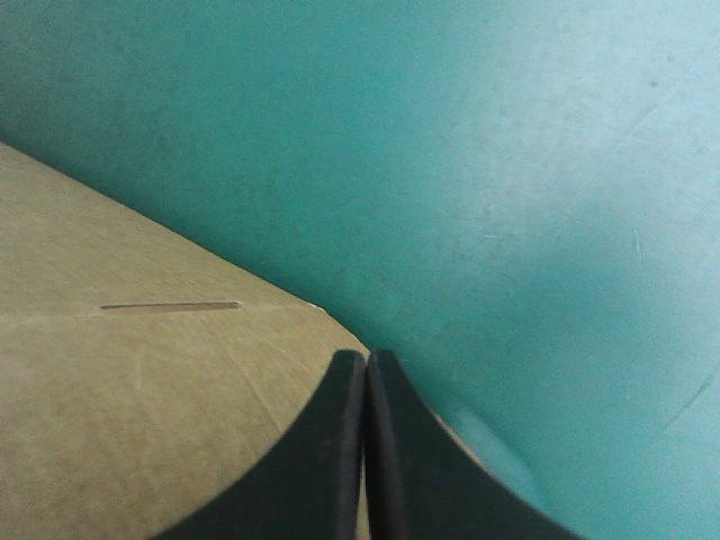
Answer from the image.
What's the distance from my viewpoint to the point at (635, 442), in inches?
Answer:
8.1 in
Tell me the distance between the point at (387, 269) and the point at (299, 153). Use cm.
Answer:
6.6 cm
